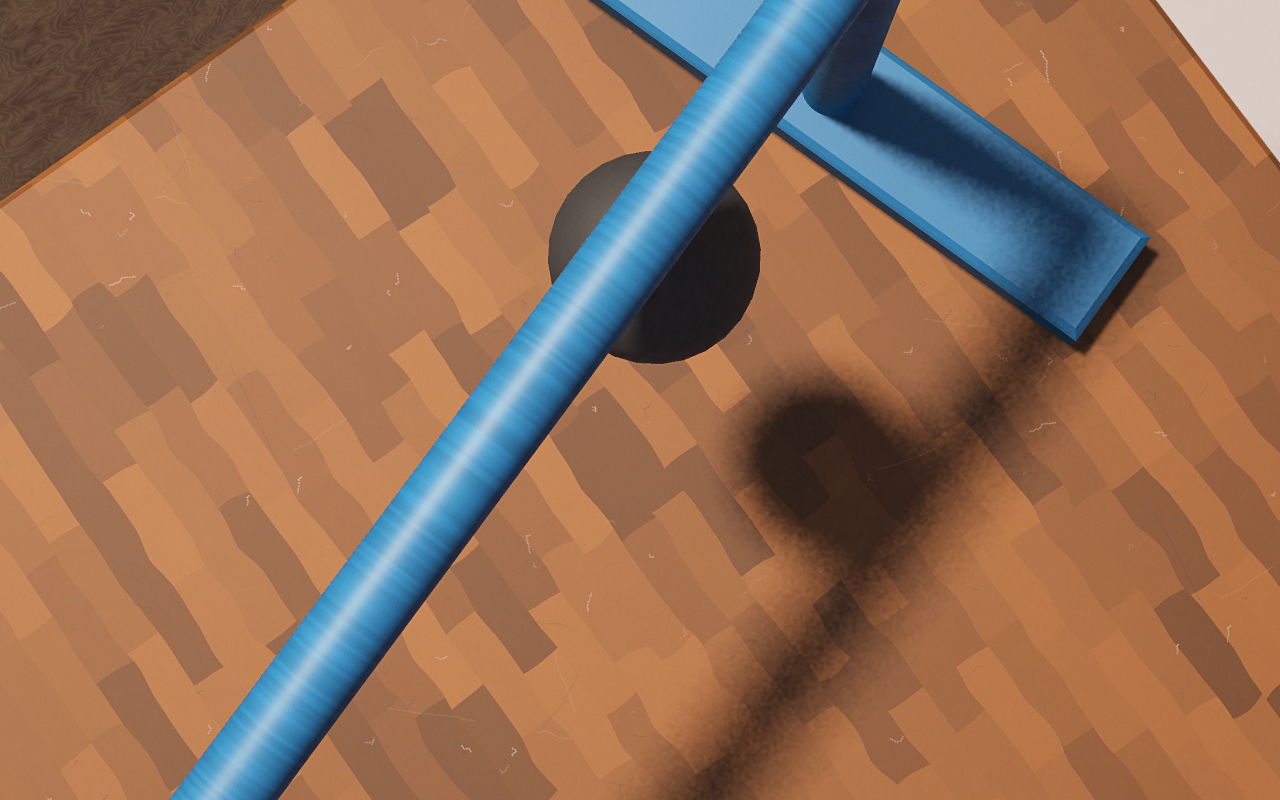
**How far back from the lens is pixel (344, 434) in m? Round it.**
0.58 m

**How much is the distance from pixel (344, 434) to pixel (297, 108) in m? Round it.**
0.08 m

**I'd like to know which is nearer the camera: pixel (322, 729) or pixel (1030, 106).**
Pixel (322, 729)

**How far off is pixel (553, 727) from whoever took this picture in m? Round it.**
0.58 m

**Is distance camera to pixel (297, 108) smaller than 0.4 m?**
Nope

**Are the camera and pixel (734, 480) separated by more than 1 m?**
Nope

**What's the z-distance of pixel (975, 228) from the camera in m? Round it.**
0.58 m

